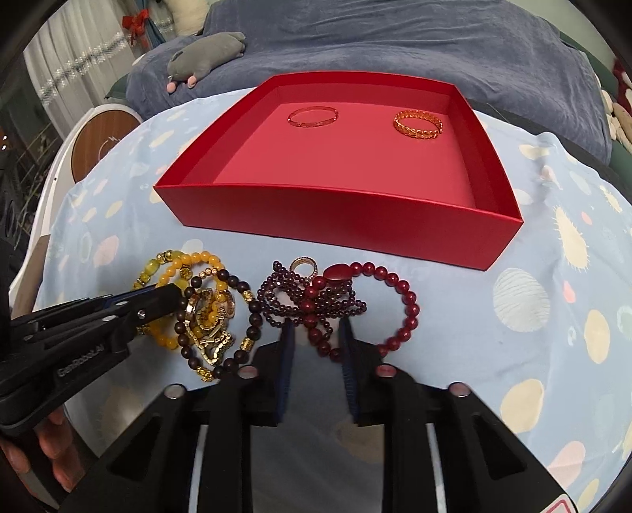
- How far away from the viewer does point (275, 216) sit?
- The estimated depth of point (275, 216) from the camera is 14.7 centimetres.
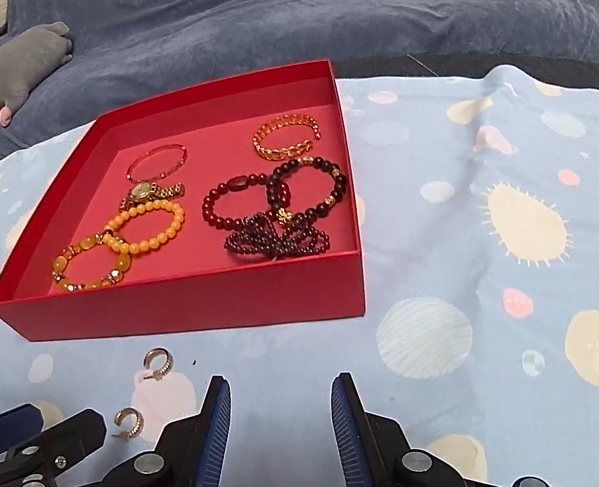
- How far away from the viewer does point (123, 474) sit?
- The estimated depth of point (123, 474) from the camera is 6.6 centimetres.
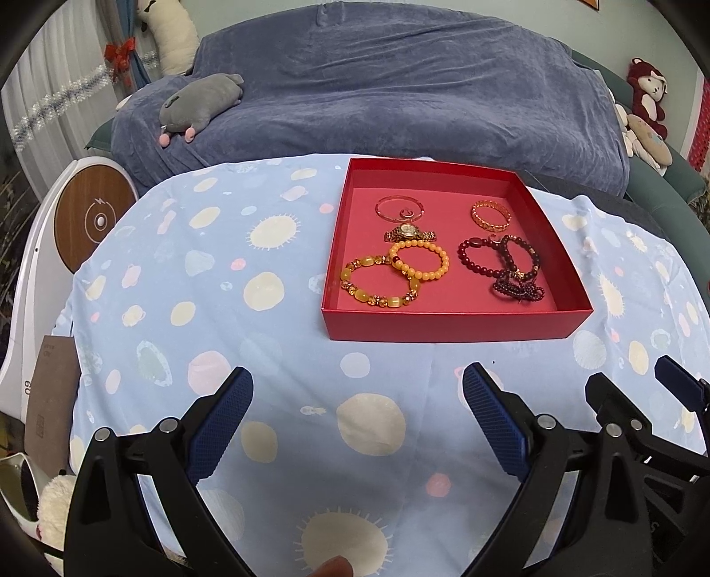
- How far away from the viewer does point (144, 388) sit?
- The estimated depth of point (144, 388) from the camera is 20.0 centimetres.
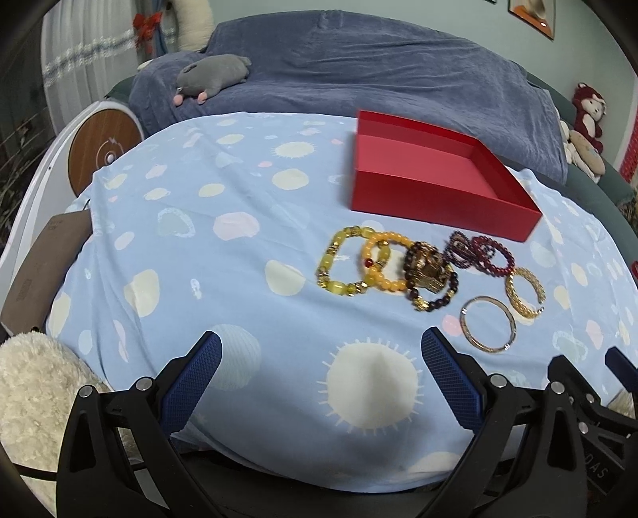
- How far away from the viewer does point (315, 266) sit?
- The estimated depth of point (315, 266) from the camera is 20.1 centimetres.
